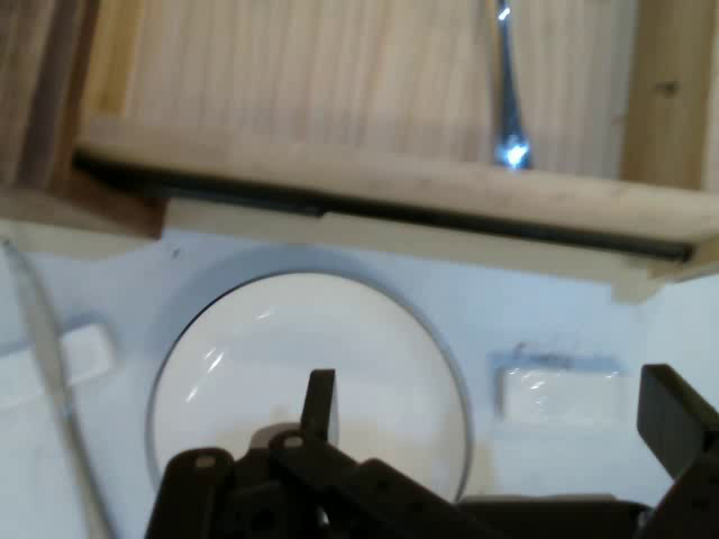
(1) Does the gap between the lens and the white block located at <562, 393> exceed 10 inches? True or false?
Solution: True
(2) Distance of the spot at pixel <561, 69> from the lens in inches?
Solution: 16.0 inches
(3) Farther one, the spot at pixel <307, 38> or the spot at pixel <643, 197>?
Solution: The spot at pixel <307, 38>
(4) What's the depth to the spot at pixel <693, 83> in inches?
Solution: 13.1 inches
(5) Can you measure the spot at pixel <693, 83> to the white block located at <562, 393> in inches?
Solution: 7.1 inches
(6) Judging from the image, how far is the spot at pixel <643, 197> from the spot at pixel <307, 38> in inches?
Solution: 8.7 inches
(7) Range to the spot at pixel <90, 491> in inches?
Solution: 16.3 inches
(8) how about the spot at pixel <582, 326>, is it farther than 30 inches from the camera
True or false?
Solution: False
